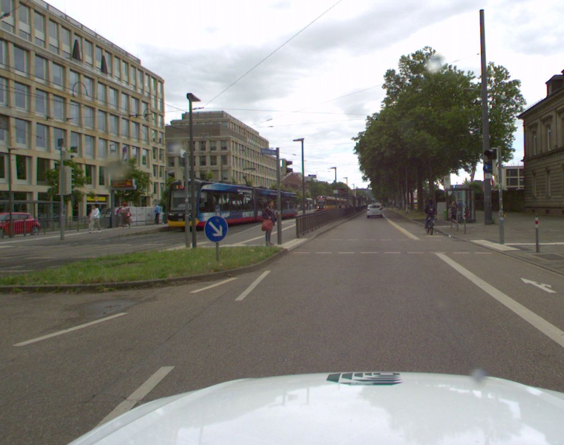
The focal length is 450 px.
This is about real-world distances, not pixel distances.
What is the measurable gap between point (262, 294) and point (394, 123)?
3853 centimetres

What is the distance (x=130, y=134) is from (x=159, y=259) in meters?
63.7

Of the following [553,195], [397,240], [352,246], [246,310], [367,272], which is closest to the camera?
[246,310]

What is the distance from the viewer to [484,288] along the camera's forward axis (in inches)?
293

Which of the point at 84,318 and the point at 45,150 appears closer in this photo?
the point at 84,318

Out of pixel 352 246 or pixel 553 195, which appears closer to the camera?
pixel 352 246

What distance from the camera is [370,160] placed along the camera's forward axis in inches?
1789

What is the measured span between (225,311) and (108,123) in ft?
212

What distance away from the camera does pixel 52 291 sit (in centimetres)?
891

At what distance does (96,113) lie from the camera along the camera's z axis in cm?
6303

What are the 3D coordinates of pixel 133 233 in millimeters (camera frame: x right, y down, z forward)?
(-8343, 597, 28336)

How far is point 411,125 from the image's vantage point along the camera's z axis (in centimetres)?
4621

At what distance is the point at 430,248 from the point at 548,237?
6493 millimetres

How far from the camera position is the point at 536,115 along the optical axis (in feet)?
121

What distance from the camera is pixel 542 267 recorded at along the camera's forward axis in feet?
31.3

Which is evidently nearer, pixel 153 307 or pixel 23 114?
pixel 153 307

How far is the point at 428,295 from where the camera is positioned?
7.09 m

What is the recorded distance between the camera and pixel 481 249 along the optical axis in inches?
538

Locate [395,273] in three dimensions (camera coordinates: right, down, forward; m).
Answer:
(2.49, 1.09, 9.33)

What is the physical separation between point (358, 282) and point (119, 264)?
20.2ft

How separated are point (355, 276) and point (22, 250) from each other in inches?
616

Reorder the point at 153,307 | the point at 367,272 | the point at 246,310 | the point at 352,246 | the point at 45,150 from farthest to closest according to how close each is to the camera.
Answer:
the point at 45,150
the point at 352,246
the point at 367,272
the point at 153,307
the point at 246,310

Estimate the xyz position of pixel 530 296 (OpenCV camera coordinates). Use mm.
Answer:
(3984, 1172, 6637)
